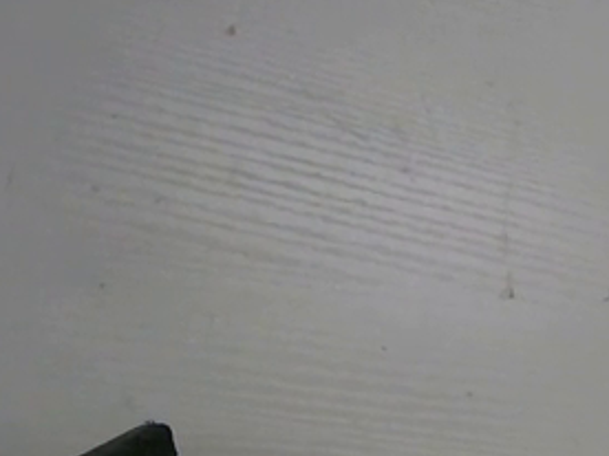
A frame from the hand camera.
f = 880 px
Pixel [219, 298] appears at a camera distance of 27.7 centimetres.
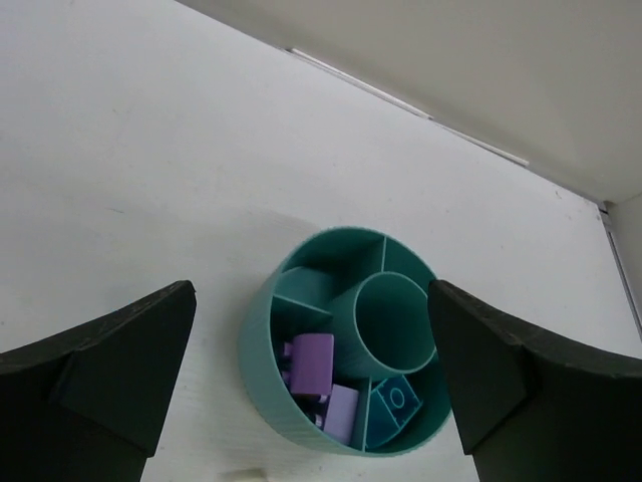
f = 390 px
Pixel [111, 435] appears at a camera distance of 9.4 centimetres.
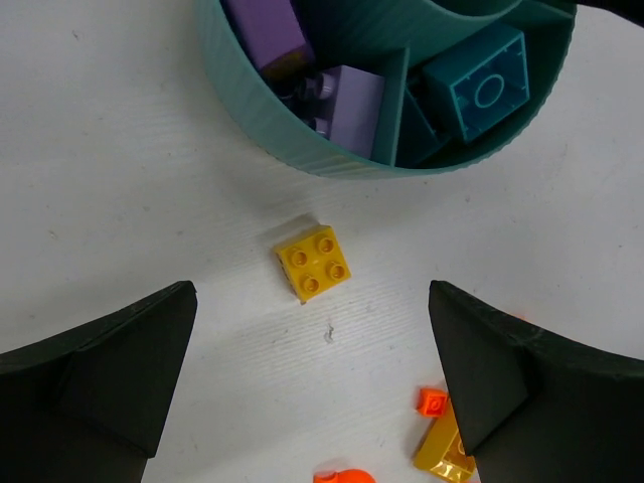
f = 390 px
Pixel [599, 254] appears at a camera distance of 31.1 centimetres.
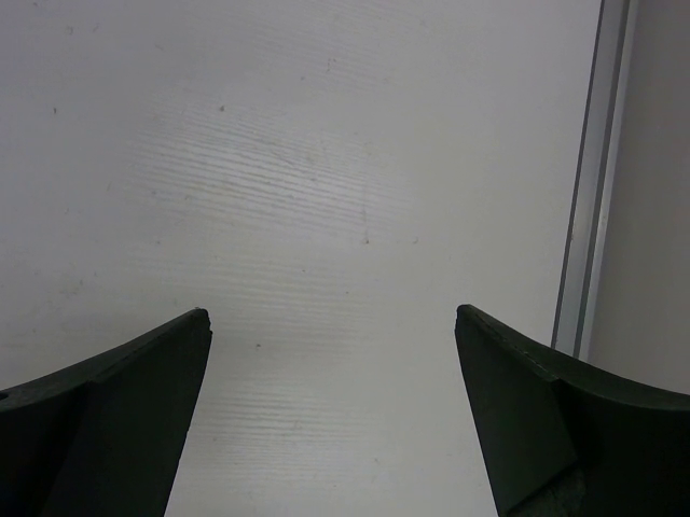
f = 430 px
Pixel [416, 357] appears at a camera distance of 30.8 centimetres.
